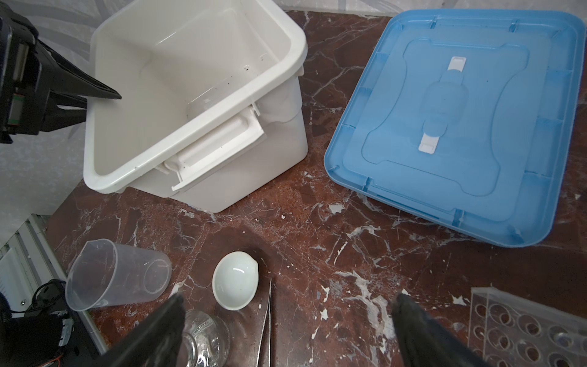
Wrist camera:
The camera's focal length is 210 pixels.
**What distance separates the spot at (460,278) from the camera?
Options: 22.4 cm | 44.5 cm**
22.4 cm

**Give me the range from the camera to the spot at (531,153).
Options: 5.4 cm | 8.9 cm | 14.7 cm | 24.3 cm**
24.3 cm

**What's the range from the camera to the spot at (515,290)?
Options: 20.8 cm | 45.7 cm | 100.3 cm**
20.8 cm

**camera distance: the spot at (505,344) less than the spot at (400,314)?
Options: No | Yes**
No

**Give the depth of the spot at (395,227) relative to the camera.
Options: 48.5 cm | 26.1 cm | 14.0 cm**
26.1 cm

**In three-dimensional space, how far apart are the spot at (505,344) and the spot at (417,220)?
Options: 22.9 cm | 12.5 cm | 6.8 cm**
12.5 cm

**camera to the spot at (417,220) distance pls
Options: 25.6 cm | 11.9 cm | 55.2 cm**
25.6 cm

